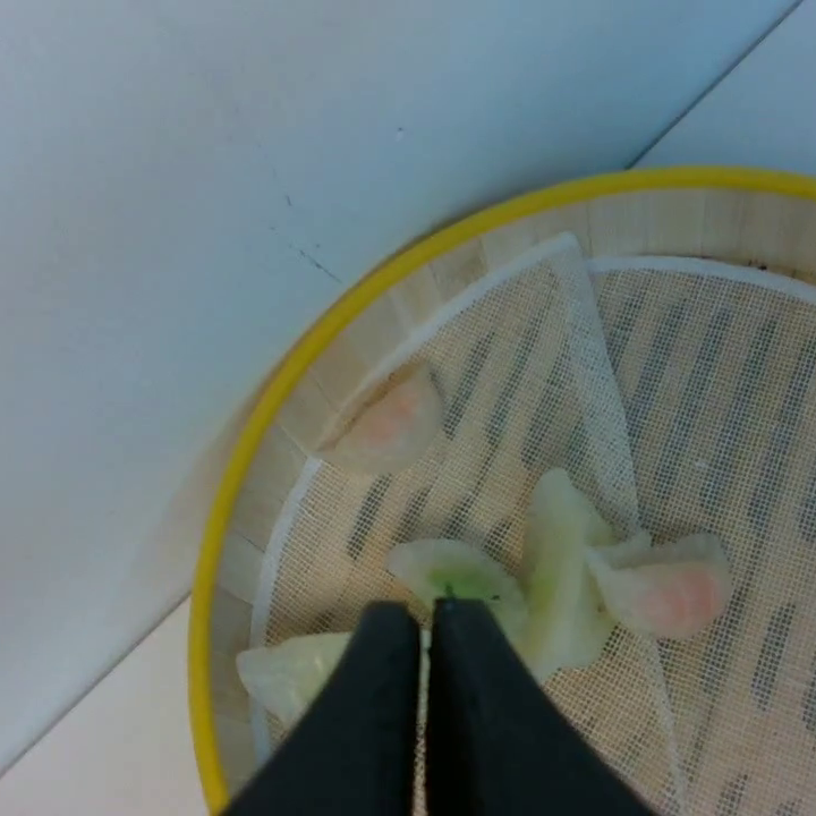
A grasp on the pinkish dumpling at (664, 585) requires a jaw opening of about 2.6 cm.
The camera is separated from the pinkish dumpling at (664, 585) by 29.1 cm.
